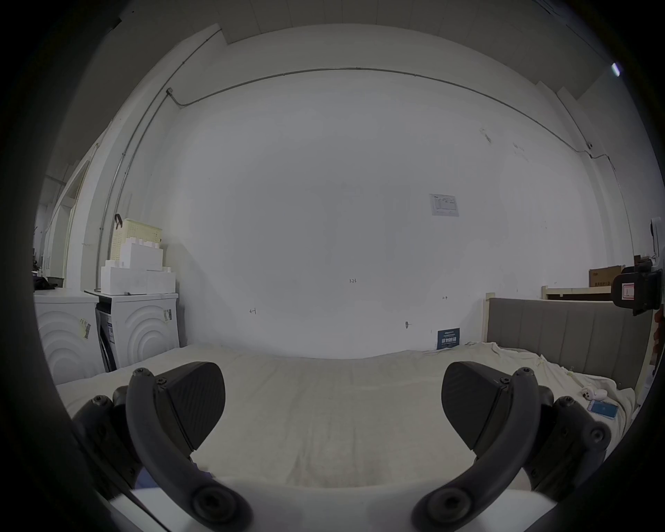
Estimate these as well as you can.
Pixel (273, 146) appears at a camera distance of 1.29 m.
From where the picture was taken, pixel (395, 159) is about 1.24 m away.
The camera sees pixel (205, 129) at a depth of 1.35 m.
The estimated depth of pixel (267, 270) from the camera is 1.21 m.
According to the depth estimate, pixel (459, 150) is 1.24 m from the camera.
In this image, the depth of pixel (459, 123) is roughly 1.27 m.
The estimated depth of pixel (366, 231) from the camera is 1.21 m.
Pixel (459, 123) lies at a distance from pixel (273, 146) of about 1.71 m.
